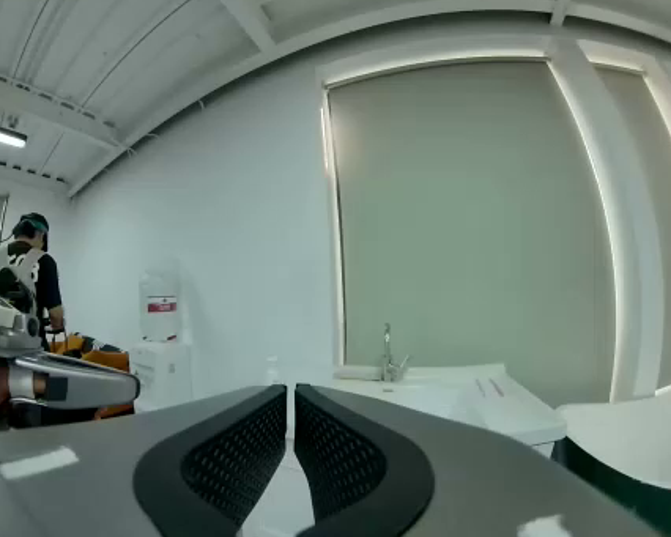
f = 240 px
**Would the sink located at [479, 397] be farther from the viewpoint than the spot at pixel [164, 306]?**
no

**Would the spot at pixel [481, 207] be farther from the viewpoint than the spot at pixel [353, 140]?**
no

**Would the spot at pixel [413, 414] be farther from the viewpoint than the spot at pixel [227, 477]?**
yes

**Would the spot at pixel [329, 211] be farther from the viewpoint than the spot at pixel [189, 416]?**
yes

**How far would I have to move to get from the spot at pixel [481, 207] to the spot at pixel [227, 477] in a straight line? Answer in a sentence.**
It comes to 137.3cm.

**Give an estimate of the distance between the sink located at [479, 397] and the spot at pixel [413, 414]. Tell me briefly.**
About 95.0cm.

